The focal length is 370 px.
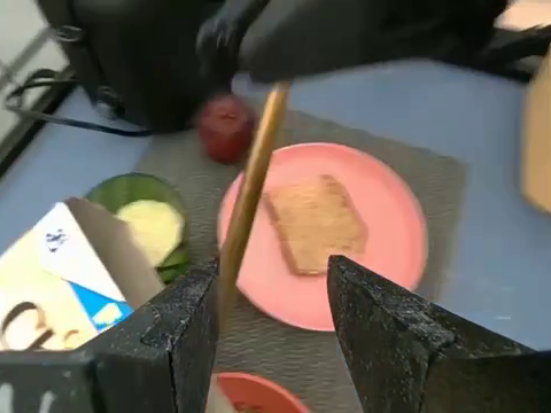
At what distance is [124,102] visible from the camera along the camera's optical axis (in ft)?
1.281

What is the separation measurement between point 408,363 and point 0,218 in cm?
46.3

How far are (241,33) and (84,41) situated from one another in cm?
31.1

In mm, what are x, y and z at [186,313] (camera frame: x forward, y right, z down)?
(70, -17, 21)

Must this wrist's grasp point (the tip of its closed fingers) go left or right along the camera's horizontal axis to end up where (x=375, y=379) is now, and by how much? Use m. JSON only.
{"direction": "right", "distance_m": 0.019}

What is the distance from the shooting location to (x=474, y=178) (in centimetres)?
43.3

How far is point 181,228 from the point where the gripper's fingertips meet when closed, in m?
0.206

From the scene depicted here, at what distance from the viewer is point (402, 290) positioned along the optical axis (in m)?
0.083

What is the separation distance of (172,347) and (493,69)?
564 millimetres

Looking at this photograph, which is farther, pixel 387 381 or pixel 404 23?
pixel 404 23

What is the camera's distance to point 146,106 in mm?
388

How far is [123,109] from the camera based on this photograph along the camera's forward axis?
0.405 metres

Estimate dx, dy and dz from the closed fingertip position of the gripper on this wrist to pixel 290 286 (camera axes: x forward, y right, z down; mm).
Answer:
(251, 12, 57)

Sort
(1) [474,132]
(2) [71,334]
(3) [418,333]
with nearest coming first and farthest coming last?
1. (3) [418,333]
2. (2) [71,334]
3. (1) [474,132]

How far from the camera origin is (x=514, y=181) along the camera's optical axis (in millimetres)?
434

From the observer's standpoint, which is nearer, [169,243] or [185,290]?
[185,290]

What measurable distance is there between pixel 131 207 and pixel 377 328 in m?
0.271

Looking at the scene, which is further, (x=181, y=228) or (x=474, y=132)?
(x=474, y=132)

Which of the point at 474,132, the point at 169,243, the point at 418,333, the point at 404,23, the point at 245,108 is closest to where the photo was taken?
the point at 418,333

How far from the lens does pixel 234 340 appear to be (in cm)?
34.2

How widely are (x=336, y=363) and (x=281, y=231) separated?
0.133 metres

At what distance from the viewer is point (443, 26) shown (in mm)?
106

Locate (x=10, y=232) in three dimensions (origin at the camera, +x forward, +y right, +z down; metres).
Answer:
(0.382, -0.289, 0.028)

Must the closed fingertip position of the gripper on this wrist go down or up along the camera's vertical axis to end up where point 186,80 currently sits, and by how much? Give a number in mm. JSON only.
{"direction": "up", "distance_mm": 149}

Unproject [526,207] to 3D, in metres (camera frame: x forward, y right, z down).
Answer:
(0.420, 0.270, 0.001)

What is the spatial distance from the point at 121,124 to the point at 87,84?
72 mm

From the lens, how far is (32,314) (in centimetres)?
20.8
